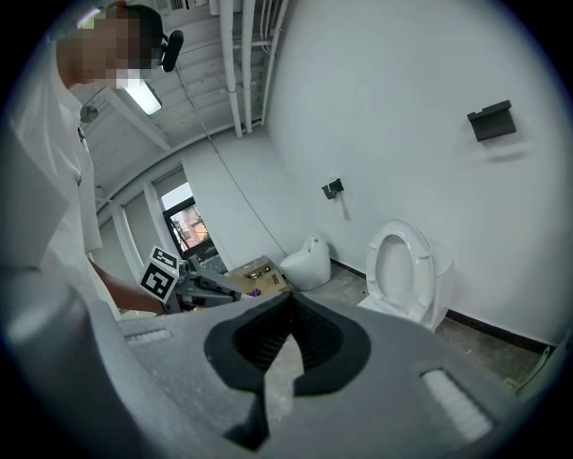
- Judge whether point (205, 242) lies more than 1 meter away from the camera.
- yes
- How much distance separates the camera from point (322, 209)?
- 1.55 meters
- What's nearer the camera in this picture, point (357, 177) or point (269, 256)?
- point (357, 177)
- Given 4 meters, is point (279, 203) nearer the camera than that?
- yes
